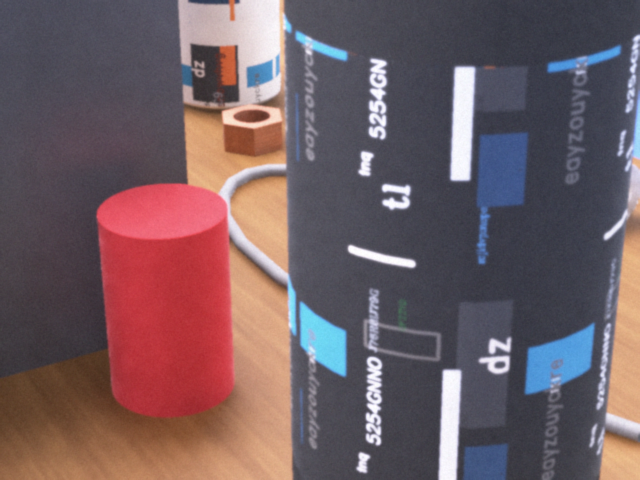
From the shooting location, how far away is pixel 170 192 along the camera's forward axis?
0.424 meters

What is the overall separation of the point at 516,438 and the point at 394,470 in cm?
2.8

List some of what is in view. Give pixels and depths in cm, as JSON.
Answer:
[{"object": "cylinder", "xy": [167, 298], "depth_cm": 40.4}]

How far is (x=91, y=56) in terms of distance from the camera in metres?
0.416

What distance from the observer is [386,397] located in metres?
0.295

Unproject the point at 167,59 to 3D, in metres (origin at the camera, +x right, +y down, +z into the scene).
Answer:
(-0.047, -0.056, 0.429)

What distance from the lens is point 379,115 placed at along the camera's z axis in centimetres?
26.7

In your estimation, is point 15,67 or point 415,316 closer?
point 415,316

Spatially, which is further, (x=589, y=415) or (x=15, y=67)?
(x=15, y=67)

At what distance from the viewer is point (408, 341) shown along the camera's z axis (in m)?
0.286

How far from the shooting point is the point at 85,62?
0.416 meters

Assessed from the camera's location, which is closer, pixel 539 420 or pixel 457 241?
pixel 457 241

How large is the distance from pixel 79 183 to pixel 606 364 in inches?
7.47

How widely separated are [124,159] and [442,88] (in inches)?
7.64

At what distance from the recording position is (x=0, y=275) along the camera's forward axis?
1.408ft

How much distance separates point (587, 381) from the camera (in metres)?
0.303

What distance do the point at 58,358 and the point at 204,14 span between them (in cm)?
23.0

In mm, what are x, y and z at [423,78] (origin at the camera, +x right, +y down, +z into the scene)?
(20, -30, 260)
